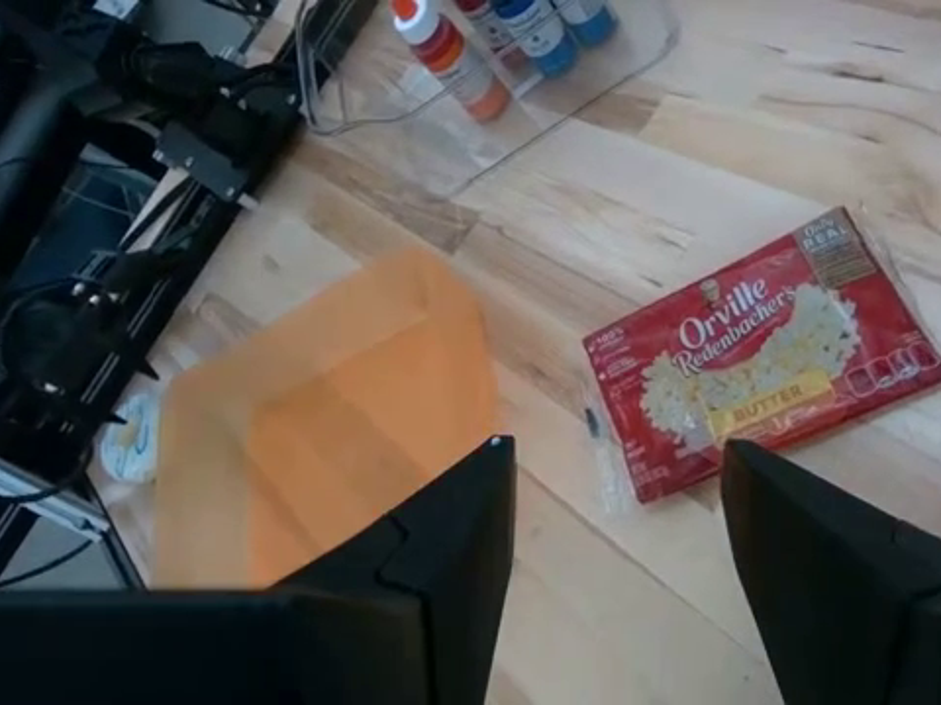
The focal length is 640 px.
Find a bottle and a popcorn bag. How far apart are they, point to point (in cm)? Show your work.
Bottle: pixel (453, 61), depth ~ 45.2 cm
Popcorn bag: pixel (785, 345), depth ~ 32.8 cm
Offset across the image ~ 27.9 cm
Depth offset = 45.2 - 32.8 = 12.4 cm
Straight-line distance = sqrt(offset across the image**2 + depth offset**2) = sqrt(27.9**2 + 12.4**2) = 30.5 cm
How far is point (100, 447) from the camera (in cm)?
62.6
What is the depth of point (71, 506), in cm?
57.9
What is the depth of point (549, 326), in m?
0.419
